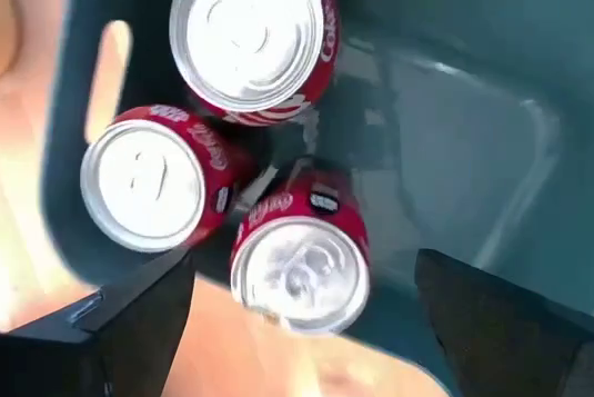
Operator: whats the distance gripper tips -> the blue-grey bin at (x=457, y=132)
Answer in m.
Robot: 0.182
